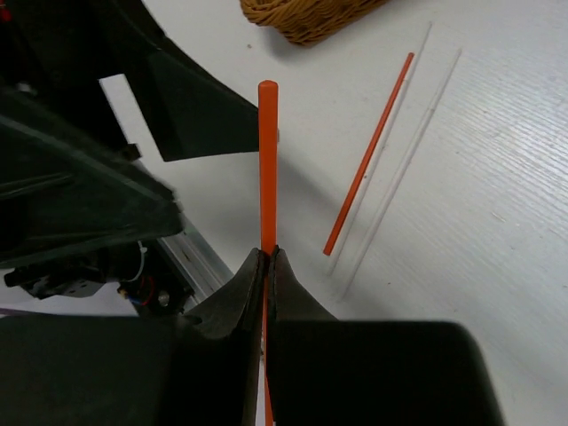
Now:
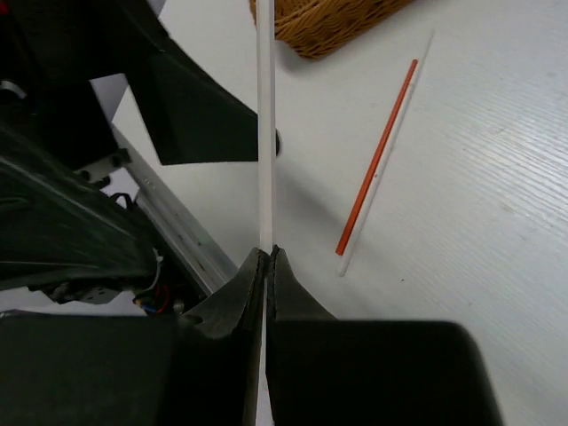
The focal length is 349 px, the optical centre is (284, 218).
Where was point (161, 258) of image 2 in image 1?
[145, 249]
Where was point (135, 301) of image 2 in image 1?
[119, 291]
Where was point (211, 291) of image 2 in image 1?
[197, 283]
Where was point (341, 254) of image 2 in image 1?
[329, 253]
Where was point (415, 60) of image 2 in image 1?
[411, 54]
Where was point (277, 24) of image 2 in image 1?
[265, 8]
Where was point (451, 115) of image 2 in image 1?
[446, 116]
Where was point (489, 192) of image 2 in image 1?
[481, 198]
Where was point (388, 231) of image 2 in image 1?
[376, 233]
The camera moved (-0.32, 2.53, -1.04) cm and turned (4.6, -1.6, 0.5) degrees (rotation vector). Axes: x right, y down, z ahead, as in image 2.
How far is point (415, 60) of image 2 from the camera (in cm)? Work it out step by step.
Same point in image 1: (411, 54)
Lens distortion: small
Corrected for the turn = (411, 54) rotated by (-4.6, 1.6, -0.5) degrees = (416, 84)
Shift in y = 84 - 60 = 24 px
Pixels from centre = 84 - 218 = -134 px
Depth = (focal length · move down - pixels from centre · move ahead) / shift = (349 · 2.53 - (-134) · (-1.04)) / 24 = (882.97 - 139.36) / 24 = 743.61 / 24 = 31.0 cm
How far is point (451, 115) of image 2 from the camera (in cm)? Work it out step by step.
Same point in image 1: (446, 116)
Lens distortion: small
Corrected for the turn = (446, 116) rotated by (-4.6, 1.6, -0.5) degrees = (454, 143)
Shift in y = 143 - 115 = 28 px
Pixels from centre = 143 - 218 = -75 px
Depth = (focal length · move down - pixels from centre · move ahead) / shift = (349 · 2.53 - (-75) · (-1.04)) / 28 = (882.97 - 78) / 28 = 804.97 / 28 = 28.7 cm
